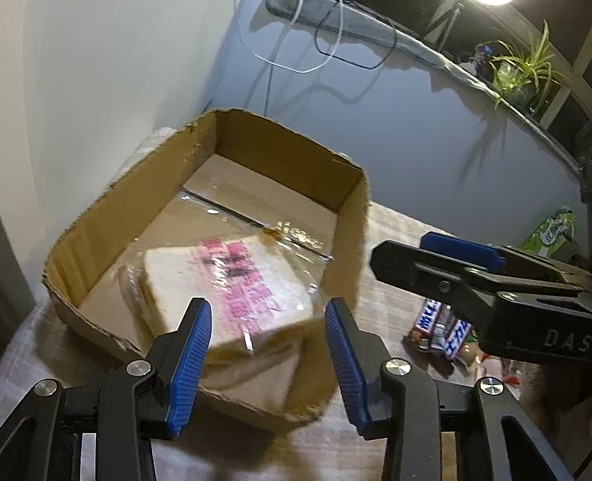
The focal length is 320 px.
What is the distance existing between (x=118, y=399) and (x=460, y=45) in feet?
5.434

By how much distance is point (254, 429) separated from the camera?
0.590 feet

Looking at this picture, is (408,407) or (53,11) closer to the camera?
(408,407)

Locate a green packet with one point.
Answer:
[549, 230]

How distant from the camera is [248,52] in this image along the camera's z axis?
2.094ft

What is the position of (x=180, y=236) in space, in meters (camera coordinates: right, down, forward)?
(-0.094, -0.003, 0.254)

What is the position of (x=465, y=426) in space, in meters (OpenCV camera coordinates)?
(0.047, 0.051, 0.069)

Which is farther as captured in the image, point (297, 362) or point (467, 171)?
point (467, 171)

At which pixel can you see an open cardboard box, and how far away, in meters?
(285, 141), 0.325 meters

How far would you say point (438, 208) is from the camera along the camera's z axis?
35.94 inches

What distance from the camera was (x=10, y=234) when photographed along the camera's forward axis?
0.409 feet

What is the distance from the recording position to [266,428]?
0.159 metres

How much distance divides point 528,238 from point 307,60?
0.961m

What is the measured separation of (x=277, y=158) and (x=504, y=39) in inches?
61.07

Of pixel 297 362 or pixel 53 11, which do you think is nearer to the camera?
pixel 53 11

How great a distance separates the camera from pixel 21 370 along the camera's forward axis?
134 millimetres

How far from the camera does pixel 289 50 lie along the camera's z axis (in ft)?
2.075

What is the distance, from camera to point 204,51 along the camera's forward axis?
1.464ft

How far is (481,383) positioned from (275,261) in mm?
175
